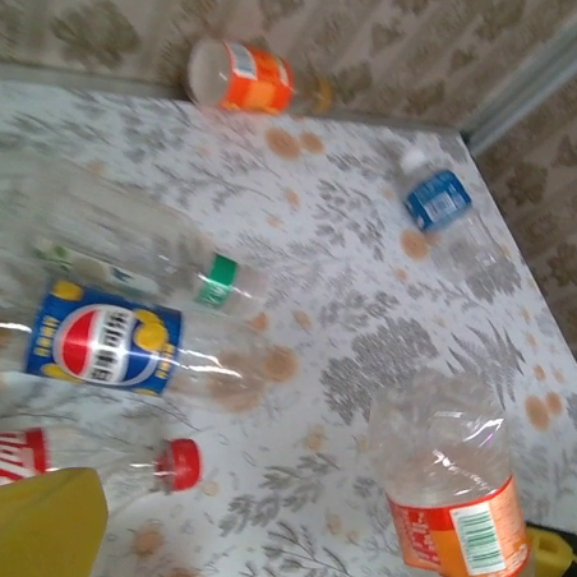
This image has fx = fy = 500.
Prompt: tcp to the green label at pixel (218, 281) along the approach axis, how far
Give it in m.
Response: Roughly 0.252 meters.

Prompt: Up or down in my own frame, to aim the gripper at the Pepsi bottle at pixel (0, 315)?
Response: The gripper should go down.

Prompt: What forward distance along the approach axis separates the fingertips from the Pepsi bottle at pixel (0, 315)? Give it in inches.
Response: I'd say 7.7 inches.

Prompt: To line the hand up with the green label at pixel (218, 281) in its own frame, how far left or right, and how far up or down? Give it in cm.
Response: Move 8.9 centimeters to the left and 6.4 centimeters down.

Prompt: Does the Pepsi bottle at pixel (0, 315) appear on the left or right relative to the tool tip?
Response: Left!

